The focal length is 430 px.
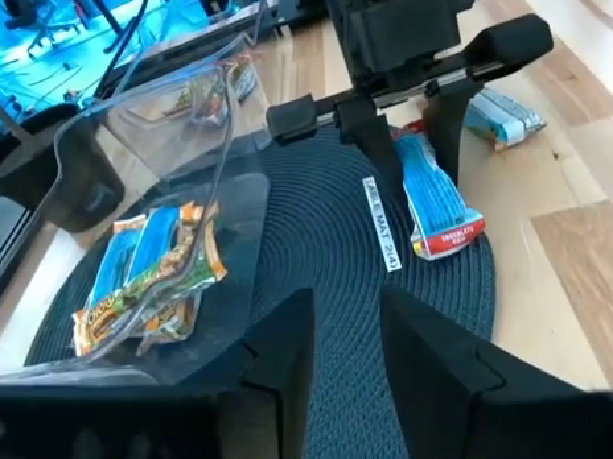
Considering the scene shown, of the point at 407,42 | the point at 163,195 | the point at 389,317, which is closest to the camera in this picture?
the point at 389,317

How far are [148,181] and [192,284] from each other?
22.1 centimetres

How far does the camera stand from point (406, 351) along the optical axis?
0.08 m

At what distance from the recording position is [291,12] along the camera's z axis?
2.010 feet

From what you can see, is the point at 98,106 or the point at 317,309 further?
the point at 98,106

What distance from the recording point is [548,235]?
258 mm

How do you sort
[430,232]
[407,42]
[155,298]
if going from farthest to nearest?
[155,298] → [430,232] → [407,42]

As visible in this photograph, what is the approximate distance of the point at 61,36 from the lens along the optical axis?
4.20 meters

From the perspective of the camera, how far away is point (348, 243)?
31.2 centimetres

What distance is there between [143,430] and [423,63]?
0.911ft

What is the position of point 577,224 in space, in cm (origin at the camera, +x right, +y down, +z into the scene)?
(16.5, -0.3, 25.6)

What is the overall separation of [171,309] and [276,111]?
152mm

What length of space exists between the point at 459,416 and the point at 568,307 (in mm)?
203

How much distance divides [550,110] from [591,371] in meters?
0.21

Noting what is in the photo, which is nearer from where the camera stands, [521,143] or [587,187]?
[587,187]

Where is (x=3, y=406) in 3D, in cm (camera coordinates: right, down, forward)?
(-2.5, 1.4, 3.5)

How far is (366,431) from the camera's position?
221 millimetres

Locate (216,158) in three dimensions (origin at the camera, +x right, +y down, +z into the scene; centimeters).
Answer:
(-9.3, -7.2, 44.1)

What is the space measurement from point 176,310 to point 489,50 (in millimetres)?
269

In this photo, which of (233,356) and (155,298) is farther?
(155,298)

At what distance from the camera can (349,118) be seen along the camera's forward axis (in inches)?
10.89

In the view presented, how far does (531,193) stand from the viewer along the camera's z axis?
284mm

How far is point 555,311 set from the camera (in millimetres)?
227
